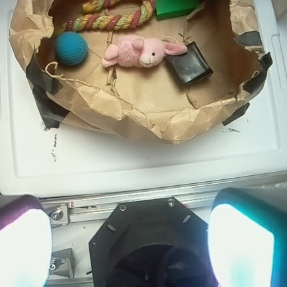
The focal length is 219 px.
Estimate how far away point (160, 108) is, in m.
0.29
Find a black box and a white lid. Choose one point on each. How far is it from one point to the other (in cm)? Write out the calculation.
Black box: pixel (187, 67), depth ≈ 27.3 cm
White lid: pixel (141, 158), depth ≈ 29.8 cm
Gap across the image ≈ 13.2 cm
Depth gap = 29.8 - 27.3 = 2.5 cm
Straight-line distance = √(gap across the image² + depth gap²) = √(13.2² + 2.5²) = 13.4 cm
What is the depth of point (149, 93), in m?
0.30
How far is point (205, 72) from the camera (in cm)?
26.9
